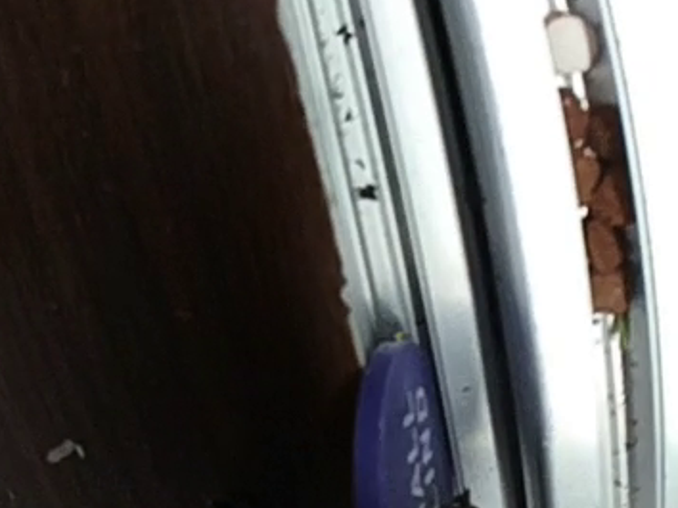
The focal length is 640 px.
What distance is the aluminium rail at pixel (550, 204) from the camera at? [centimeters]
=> ~8.1 cm.
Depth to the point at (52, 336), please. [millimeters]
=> ~93 mm.
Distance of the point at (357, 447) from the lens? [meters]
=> ~0.082 m.
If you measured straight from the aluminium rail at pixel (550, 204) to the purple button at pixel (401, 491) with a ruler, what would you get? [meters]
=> ~0.043 m.
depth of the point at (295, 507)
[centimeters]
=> ~9.5 cm.
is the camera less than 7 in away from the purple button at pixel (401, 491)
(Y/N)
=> Y.
